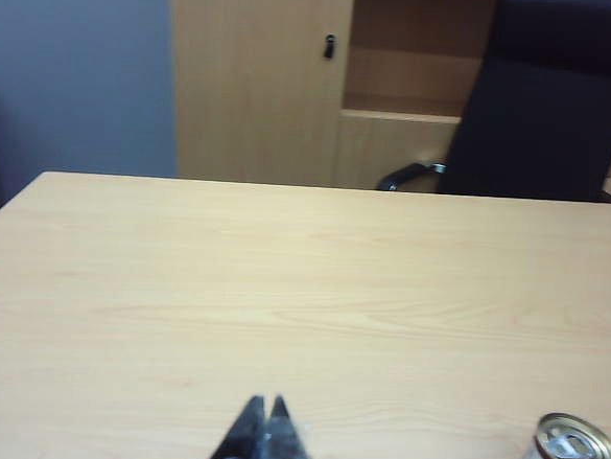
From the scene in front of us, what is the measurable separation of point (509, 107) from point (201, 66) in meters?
0.96

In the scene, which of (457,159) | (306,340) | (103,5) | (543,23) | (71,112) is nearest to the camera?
(306,340)

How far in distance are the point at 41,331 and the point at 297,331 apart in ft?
0.87

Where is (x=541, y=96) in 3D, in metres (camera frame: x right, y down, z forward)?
(0.688, -0.387, 1.373)

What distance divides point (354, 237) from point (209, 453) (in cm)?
43.6

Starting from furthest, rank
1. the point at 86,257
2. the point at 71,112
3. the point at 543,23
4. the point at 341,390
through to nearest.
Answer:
1. the point at 71,112
2. the point at 543,23
3. the point at 86,257
4. the point at 341,390

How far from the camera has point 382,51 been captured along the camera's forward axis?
1.77 metres

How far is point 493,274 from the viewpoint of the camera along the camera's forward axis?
2.266 feet

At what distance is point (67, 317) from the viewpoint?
519 mm

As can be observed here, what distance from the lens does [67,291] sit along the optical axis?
1.844 ft

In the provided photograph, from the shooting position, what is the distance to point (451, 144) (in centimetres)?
159.4

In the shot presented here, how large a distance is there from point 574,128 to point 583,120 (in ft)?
0.09

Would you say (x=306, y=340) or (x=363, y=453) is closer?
(x=363, y=453)

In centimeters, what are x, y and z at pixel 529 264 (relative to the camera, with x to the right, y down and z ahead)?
(34.6, 5.3, 73.2)

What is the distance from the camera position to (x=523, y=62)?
1.39 m

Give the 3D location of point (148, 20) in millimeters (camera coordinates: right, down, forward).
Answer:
(-582, -778, 1777)

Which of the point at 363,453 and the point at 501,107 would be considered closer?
the point at 363,453

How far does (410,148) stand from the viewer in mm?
1618

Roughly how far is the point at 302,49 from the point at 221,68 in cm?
25.9

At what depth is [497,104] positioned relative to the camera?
4.787 feet

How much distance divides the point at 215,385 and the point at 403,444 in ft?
0.58

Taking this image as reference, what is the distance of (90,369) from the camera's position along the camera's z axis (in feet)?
1.49

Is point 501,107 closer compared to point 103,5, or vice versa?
point 501,107
